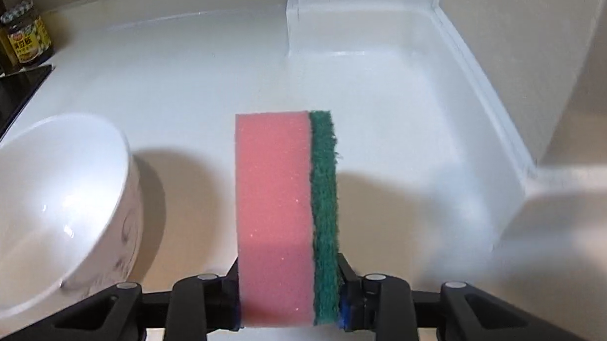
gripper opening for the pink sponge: 2.8 cm
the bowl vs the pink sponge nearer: the pink sponge
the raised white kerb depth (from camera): 22.7 cm
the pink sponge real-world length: 6.3 cm
